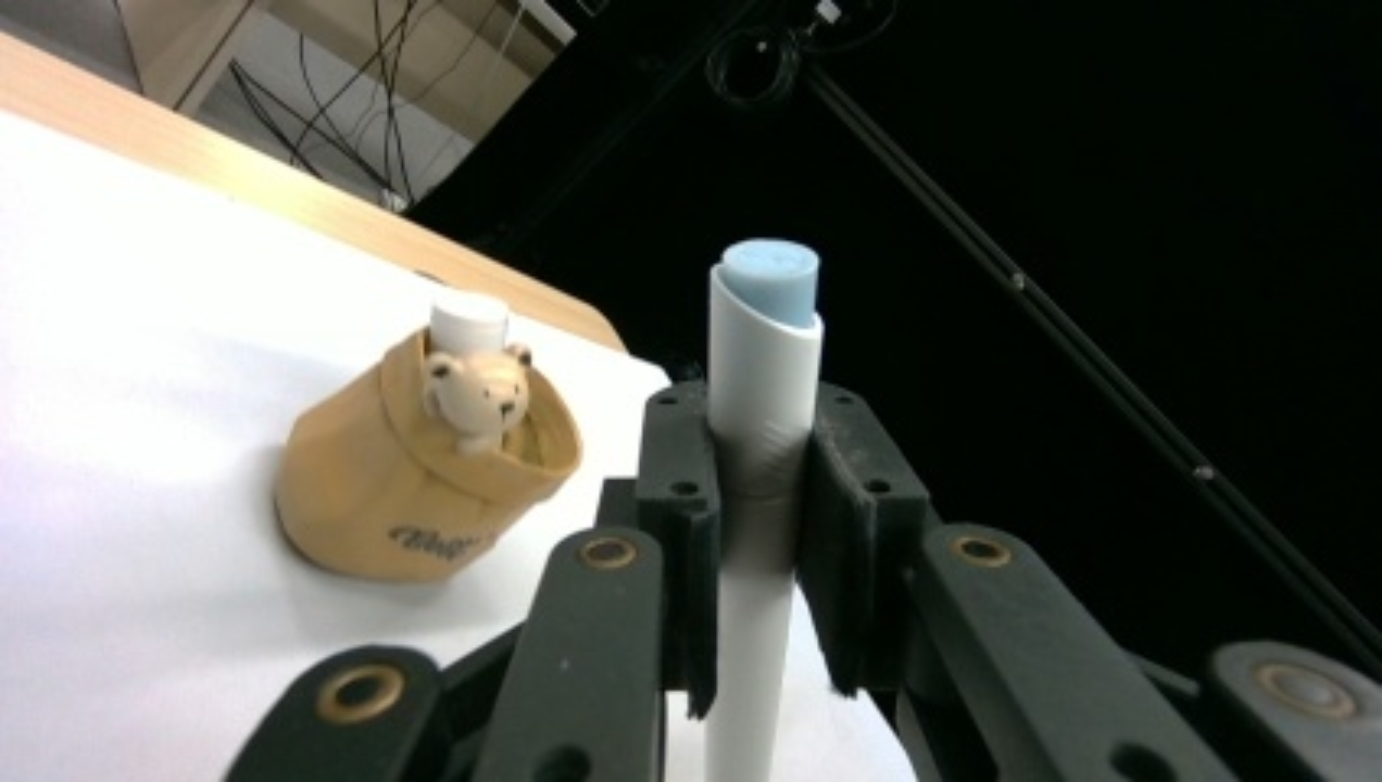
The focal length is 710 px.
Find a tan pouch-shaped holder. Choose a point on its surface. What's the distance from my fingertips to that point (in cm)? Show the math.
Where the fingertips would meet: at (750, 438), depth ≈ 11.4 cm
Tan pouch-shaped holder: at (396, 506), depth ≈ 23.1 cm
Ahead = object depth - fingertip depth = 23.1 - 11.4 = 11.7 cm
Right of the fingertips ≈ -10.6 cm
Down from the fingertips ≈ 3.0 cm
Straight-line distance = √(ahead² + right² + down²) = √(11.7² + (-10.6)² + 3.0²) = 16.1 cm
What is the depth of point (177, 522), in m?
0.216
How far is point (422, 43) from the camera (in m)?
1.591
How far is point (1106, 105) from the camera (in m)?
1.057
